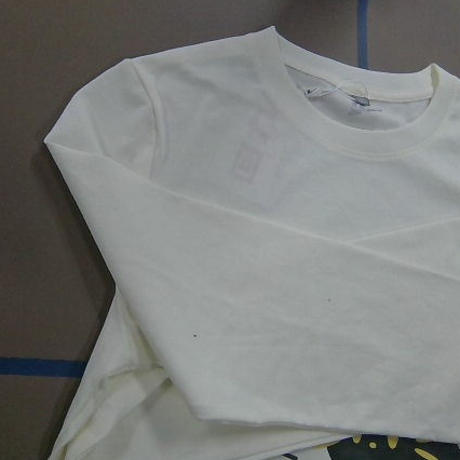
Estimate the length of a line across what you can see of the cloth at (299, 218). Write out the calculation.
Physical span ≈ 31.4 cm
Edges: (299, 48), (299, 449)
Span in pixels = 449 − 48 = 401 px
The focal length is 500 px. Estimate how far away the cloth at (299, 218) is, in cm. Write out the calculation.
Depth = focal length × physical span ÷ span in pixels = 500 × 31.4 ÷ 401 = 39.2 cm
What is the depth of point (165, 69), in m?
0.383
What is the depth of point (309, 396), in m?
0.351
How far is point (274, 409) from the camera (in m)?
0.339
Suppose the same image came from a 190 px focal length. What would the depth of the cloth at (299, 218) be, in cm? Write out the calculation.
Depth = focal length × physical span ÷ span in pixels = 190 × 31.4 ÷ 401 = 14.9 cm
